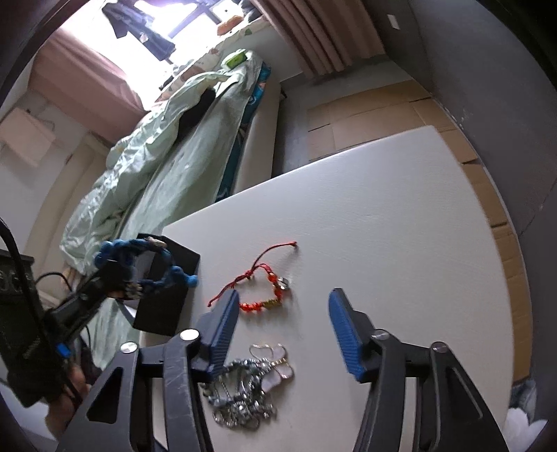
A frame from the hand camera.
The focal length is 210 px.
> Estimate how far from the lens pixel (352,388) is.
I'd say 112 millimeters.
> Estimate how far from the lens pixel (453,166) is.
I'd say 128 millimeters.
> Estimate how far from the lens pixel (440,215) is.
I'd say 125 millimeters.
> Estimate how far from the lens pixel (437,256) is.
I'd say 117 millimeters.
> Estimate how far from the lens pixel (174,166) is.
I'd say 516 millimeters.
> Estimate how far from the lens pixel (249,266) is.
I'd say 209 millimeters.
